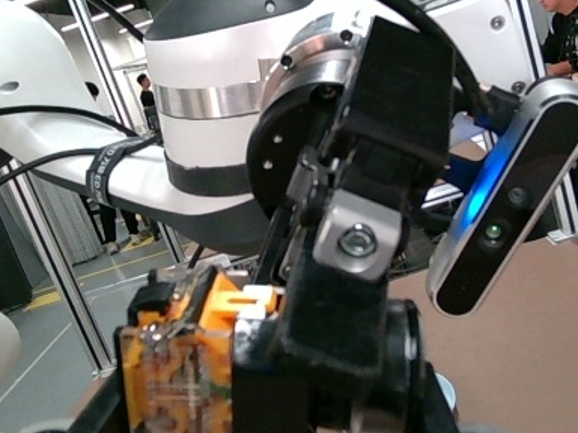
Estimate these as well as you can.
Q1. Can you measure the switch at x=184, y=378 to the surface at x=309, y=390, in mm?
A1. Estimated: 27 mm.

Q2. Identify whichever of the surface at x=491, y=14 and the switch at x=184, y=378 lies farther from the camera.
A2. That would be the surface at x=491, y=14.

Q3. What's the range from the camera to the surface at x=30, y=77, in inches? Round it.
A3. Around 17 in.

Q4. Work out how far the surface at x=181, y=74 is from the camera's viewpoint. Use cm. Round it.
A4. 29 cm, roughly.

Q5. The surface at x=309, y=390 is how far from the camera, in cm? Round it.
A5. 13 cm.

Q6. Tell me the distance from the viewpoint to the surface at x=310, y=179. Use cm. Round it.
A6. That's 18 cm.

